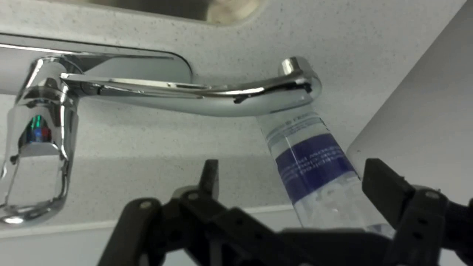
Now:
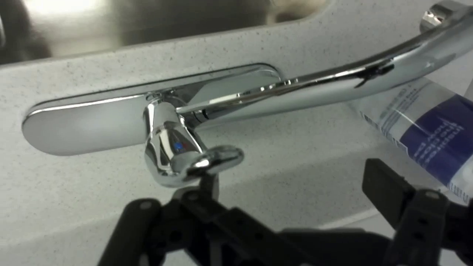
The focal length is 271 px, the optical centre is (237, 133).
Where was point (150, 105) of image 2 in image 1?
[40, 60]
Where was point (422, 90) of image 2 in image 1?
[309, 121]
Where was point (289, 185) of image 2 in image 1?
[183, 170]
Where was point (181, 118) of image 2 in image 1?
[65, 86]
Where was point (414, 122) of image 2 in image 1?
[290, 146]
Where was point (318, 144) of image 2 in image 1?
[222, 140]
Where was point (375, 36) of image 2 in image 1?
hidden
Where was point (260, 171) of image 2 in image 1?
[161, 151]
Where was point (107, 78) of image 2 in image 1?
out of view
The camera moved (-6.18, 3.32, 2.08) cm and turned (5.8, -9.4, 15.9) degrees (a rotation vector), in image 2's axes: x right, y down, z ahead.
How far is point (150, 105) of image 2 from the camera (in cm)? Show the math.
Same point in image 1: (40, 60)
Lens distortion: small
With the camera's turn undone = (40, 60) rotated by (-5.8, 9.4, -15.9) degrees = (95, 139)
Shift in x = 95 - 150 = -55 px
Pixels from centre = 95 - 237 = -142 px
Depth = (focal length * move right - pixels from centre * move ahead) / shift = (271 * (-6.18) - (-142) * 2.08) / (-55) = (-1674.78 - (-295.36)) / (-55) = -1379.42 / (-55) = 25.1 cm
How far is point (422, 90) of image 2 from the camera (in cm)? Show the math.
Same point in image 1: (309, 121)
Lens distortion: small
With the camera's turn undone = (309, 121) rotated by (-5.8, 9.4, -15.9) degrees = (356, 122)
Shift in x = 356 - 422 = -66 px
Pixels from centre = 356 - 237 = 119 px
Depth = (focal length * move right - pixels from centre * move ahead) / shift = (271 * (-6.18) - 119 * 2.08) / (-66) = (-1674.78 - 247.52) / (-66) = -1922.3 / (-66) = 29.1 cm
